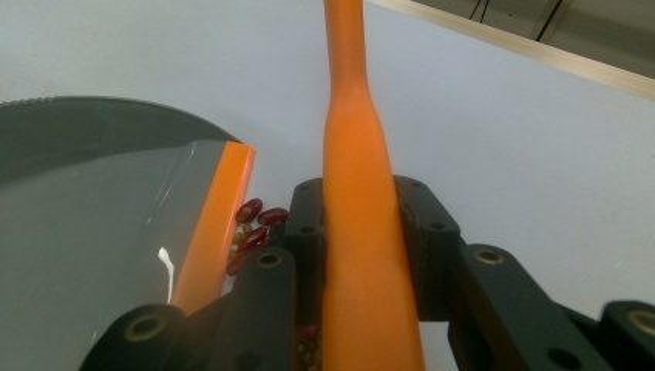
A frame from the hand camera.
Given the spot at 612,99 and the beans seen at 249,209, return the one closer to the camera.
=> beans seen at 249,209
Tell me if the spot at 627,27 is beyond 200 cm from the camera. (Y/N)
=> N.
